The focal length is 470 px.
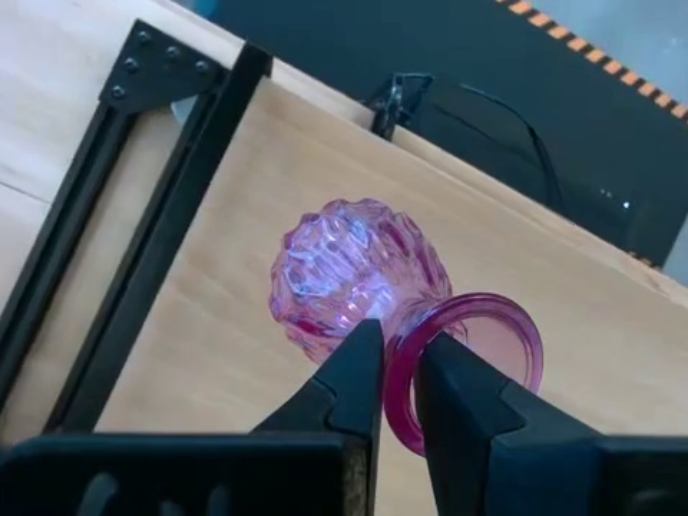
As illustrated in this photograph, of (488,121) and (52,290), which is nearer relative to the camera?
(52,290)

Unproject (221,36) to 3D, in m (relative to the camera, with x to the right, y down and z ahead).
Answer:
(-0.087, -0.158, 0.334)

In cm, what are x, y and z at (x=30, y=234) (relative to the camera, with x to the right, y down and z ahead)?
(-22.0, -1.7, 33.1)

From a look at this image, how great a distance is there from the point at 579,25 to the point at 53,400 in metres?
1.481

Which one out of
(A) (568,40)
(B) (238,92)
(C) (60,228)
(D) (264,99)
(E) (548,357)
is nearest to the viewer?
(B) (238,92)

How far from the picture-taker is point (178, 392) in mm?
217

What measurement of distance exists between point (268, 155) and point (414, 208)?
0.240 feet

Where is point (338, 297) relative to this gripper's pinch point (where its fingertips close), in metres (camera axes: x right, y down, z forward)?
(-0.015, -0.009, 0.021)

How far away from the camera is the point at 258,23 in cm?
112.0

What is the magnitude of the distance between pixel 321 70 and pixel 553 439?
119.0 centimetres

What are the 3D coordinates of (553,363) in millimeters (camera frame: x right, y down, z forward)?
(114, 57, 246)

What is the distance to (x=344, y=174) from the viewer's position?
0.715ft

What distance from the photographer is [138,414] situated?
0.215 meters

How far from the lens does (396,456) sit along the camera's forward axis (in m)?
0.238

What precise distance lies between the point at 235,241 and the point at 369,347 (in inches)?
5.46

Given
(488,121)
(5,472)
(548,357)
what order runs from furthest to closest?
(488,121), (548,357), (5,472)

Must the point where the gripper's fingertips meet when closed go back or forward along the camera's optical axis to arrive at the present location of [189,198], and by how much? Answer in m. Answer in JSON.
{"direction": "forward", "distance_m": 0.071}

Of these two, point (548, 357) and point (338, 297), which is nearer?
point (338, 297)

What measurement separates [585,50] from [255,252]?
1.377m

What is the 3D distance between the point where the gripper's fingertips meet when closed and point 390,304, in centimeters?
1.3

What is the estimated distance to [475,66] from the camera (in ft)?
3.917

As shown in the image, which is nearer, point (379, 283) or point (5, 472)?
point (5, 472)

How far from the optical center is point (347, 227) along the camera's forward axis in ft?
0.453

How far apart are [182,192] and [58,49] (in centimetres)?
22.9

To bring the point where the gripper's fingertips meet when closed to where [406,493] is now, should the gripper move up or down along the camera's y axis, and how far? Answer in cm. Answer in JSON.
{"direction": "down", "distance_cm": 10.4}

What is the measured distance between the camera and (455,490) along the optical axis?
0.235 feet

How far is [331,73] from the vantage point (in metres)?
1.145
